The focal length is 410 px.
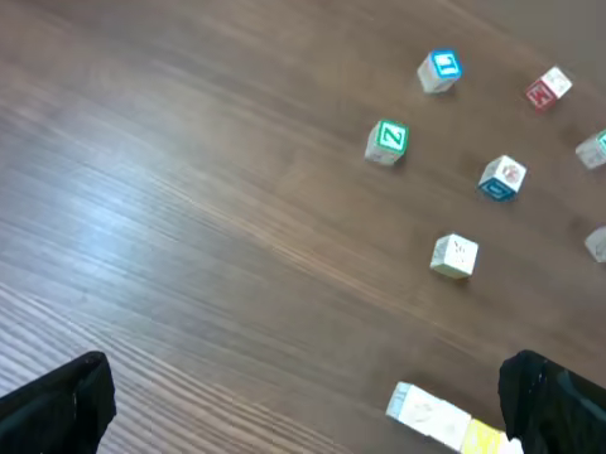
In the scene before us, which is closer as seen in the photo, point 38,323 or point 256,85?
point 38,323

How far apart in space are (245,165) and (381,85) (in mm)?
179

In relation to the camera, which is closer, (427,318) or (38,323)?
(38,323)

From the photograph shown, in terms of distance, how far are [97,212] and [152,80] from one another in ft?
0.450

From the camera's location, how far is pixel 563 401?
75 mm

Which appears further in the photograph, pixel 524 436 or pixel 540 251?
pixel 540 251

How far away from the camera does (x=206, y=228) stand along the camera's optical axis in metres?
0.363

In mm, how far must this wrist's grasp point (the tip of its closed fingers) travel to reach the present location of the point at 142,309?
276

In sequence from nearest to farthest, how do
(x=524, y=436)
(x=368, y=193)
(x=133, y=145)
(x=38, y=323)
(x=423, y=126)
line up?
1. (x=524, y=436)
2. (x=38, y=323)
3. (x=133, y=145)
4. (x=368, y=193)
5. (x=423, y=126)

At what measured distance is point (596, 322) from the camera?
0.414 metres

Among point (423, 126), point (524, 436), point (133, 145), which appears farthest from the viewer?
point (423, 126)

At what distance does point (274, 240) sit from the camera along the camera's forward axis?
372mm

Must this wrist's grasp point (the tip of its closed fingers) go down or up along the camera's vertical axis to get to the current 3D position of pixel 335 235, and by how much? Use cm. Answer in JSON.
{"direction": "up", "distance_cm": 2.6}

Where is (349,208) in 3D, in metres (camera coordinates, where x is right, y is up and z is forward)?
(0.045, 0.018, 0.395)

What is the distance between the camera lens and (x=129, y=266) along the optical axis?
34.2 centimetres

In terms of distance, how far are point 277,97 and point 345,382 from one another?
27.7cm

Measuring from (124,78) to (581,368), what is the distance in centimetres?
52.5

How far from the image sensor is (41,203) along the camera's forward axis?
342mm

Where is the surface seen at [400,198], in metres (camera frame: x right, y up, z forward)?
(0.098, 0.028, 0.409)

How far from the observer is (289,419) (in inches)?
13.10

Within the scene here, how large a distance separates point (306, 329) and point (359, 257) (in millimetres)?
83

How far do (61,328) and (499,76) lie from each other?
51.8 cm

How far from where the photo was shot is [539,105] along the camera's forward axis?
0.471 m

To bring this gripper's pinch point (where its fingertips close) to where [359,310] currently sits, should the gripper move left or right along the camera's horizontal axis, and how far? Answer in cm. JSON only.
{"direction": "right", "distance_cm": 4.9}

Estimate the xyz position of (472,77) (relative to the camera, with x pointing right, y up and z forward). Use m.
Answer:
(0.198, 0.174, 0.470)

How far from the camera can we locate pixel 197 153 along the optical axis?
380 millimetres

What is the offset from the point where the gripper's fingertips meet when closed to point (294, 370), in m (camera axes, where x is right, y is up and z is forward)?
(-0.009, -0.086, 0.249)
